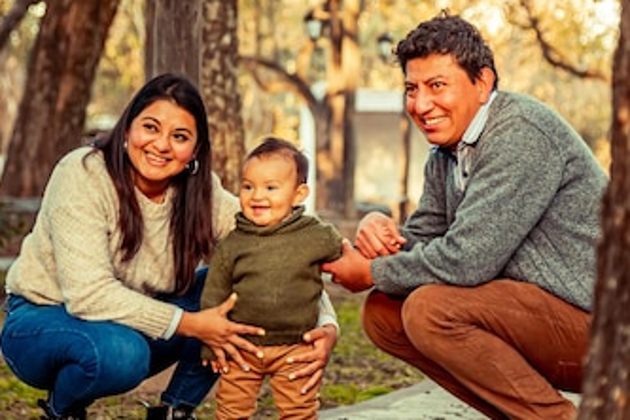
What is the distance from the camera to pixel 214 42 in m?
14.6

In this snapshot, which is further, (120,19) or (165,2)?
(120,19)

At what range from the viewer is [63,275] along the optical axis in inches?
236

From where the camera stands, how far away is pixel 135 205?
606 cm

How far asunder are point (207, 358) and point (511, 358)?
1.03 m

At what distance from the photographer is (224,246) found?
19.6ft

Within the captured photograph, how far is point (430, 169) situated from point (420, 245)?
38 centimetres

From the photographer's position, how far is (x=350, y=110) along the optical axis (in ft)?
106

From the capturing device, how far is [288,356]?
5883mm

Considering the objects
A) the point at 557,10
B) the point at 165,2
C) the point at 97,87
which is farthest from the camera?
the point at 97,87

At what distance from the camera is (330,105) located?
33702mm

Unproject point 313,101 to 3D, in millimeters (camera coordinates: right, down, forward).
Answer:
(-38, -2242, 36313)

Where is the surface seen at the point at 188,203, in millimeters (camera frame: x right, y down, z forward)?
(-442, -23, 6153)

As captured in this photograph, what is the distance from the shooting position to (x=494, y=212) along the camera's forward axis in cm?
575

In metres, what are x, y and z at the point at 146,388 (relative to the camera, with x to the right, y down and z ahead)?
(-0.86, 0.92, 9.03)

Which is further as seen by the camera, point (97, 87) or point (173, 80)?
point (97, 87)

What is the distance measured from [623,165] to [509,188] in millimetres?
2399

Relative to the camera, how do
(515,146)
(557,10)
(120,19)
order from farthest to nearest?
(120,19), (557,10), (515,146)

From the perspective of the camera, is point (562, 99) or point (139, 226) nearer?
point (139, 226)

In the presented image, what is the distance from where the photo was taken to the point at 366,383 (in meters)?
9.84

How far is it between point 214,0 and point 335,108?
60.3 feet

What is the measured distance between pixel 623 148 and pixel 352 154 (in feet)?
95.2

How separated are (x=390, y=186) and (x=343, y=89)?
12216 mm
